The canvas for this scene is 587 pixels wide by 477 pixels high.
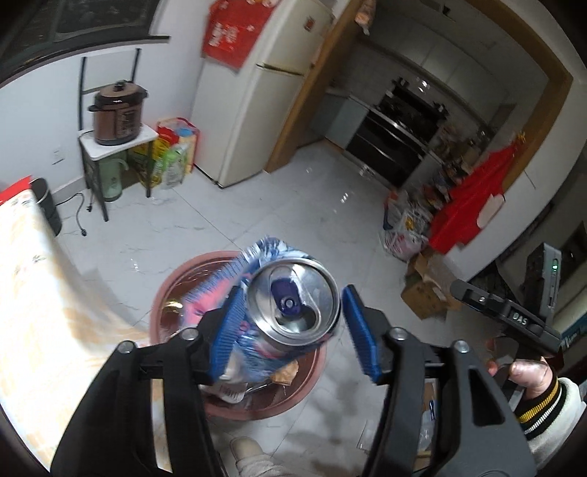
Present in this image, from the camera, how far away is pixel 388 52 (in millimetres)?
2093

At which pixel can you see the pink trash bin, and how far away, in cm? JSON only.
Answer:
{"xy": [165, 293], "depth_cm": 26.4}

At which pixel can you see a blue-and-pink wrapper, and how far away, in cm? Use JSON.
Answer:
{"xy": [220, 290], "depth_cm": 14.4}

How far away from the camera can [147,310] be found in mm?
805

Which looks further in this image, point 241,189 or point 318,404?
point 241,189

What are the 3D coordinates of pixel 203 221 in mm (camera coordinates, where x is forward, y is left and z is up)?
(1255, 529, 84)

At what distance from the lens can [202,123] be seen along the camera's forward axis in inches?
50.45

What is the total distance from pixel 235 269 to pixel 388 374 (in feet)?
0.36

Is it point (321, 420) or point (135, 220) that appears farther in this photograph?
point (135, 220)

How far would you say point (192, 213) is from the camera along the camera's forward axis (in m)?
1.26

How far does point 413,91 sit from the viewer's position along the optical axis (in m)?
2.31

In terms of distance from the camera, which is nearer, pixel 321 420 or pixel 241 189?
pixel 321 420

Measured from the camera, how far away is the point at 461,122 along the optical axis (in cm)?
215.1

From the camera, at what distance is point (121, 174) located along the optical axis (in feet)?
3.51

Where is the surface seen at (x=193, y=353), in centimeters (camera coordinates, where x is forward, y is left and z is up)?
(6.7, 3.6, -4.2)

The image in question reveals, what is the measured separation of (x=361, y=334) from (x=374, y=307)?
144.0cm

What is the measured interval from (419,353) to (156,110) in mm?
1695

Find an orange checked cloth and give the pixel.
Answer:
(32, 311)

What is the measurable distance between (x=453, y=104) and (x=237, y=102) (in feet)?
9.42

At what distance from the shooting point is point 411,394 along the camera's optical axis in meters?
0.05

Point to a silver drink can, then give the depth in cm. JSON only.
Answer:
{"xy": [294, 304], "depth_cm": 11.8}
